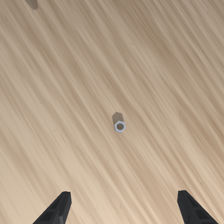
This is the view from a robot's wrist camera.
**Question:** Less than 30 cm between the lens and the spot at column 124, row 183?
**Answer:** Yes

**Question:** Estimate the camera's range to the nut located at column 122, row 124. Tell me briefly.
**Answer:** Looks like 24.4 cm.

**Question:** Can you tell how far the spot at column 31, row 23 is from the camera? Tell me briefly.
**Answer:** That's 26.3 cm.

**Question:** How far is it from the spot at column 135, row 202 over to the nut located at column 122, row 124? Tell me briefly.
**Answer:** About 9.2 cm.

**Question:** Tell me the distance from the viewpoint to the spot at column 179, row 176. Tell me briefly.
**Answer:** Estimated at 24.2 cm.

